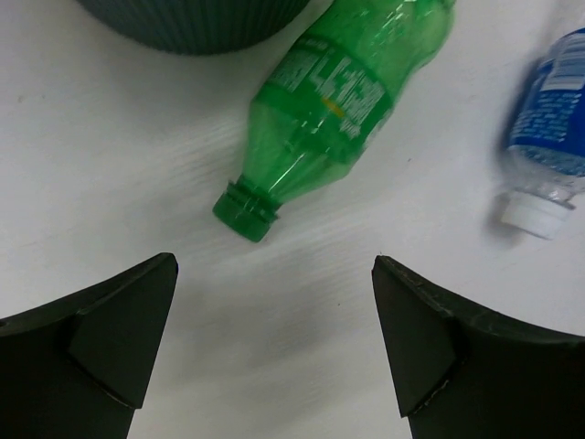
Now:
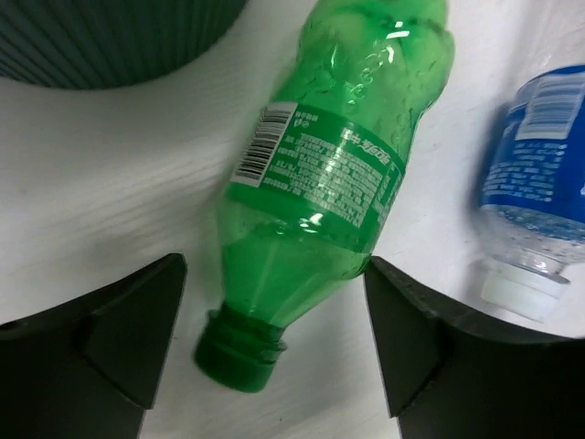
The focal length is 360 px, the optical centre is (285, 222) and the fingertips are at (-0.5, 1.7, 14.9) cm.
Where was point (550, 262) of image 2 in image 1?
[561, 191]
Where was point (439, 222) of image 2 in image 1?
[472, 161]
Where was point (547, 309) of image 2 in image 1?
[554, 229]
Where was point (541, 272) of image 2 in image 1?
[553, 199]
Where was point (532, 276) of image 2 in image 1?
[545, 203]
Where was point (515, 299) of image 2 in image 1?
[530, 221]
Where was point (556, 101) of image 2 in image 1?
[580, 57]
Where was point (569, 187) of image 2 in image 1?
[579, 129]
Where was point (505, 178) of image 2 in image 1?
[528, 123]
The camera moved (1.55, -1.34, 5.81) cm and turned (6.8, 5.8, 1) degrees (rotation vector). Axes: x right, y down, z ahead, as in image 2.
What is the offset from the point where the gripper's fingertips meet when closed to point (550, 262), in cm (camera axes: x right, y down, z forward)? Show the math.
Same point in image 1: (561, 191)
Lens distortion: small
Corrected for the turn = (561, 191) rotated by (-6.8, -5.8, -1) degrees = (506, 230)
Shift in x = 506 − 550 = -44 px
Pixels from centre = 506 − 285 = 221 px
Depth = (focal length × move right − pixels from centre × move ahead) / shift = (360 × 1.55 − 221 × 5.81) / (-44) = (558 − 1284.01) / (-44) = -726.01 / (-44) = 16.5 cm
Right of the camera ≈ 12.4 cm
Down from the camera ≈ 1.8 cm
From the fingertips = (right, down, depth) − fingertips = (12.4, 1.8, 16.5) − (-0.5, 1.7, 14.9) = (12.9, 0.1, 1.6) cm
If I closed now, would that point be between the fingertips? no
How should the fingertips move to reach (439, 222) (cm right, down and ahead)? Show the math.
Same point in image 1: (472, 161)
Lens distortion: small
Corrected for the turn = (472, 161) rotated by (-6.8, -5.8, -1) degrees = (425, 203)
Shift in y = 203 − 222 = -19 px
Pixels from centre = 203 − 222 = -19 px
Depth = (focal length × move down − pixels from centre × move ahead) / shift = (360 × (-1.34) − (-19) × 5.81) / (-19) = (-482.4 − (-110.39)) / (-19) = -372.01 / (-19) = 19.6 cm
Right of the camera = (x − centre x) × depth / focal length = (439 − 285) × 19.6 / 360 = 8.4 cm
Down from the camera = (y − centre y) × depth / focal length = (222 − 222) × 19.6 / 360 = 0.0 cm
From the fingertips = (right, down, depth) − fingertips = (8.4, 0.0, 19.6) − (-0.5, 1.7, 14.9) = (8.9, -1.7, 4.7) cm
If I closed now, would that point be between the fingertips? no
